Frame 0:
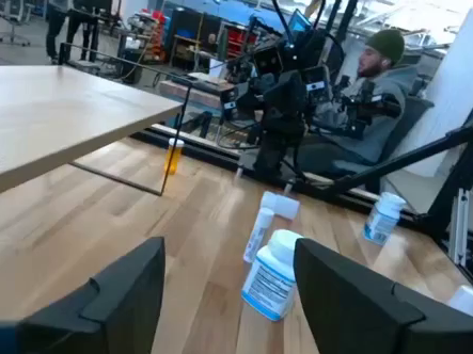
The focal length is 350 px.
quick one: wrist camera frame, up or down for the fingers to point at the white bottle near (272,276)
down
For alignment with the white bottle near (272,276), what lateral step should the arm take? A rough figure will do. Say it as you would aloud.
right: fifty-six millimetres
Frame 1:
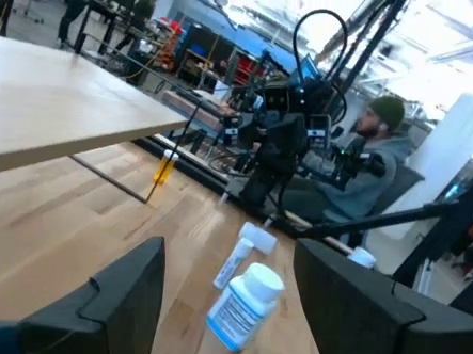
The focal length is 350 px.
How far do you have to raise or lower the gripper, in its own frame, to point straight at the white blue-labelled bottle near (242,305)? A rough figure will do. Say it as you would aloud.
down: one hundred sixty-five millimetres
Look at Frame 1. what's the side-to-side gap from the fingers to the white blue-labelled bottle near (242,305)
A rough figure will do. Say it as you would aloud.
right: twenty-six millimetres
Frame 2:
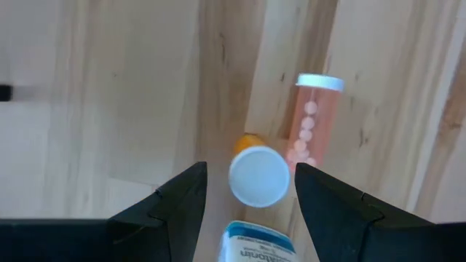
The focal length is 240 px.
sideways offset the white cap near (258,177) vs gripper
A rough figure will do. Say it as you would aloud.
right: one millimetre
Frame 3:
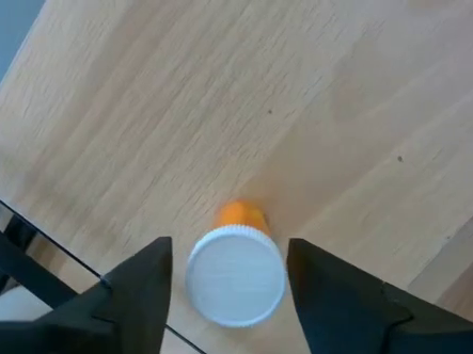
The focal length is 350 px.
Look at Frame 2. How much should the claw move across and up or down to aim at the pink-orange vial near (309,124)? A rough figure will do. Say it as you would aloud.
right: thirty-nine millimetres and up: seven millimetres
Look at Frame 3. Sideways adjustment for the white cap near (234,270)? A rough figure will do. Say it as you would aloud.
left: three millimetres
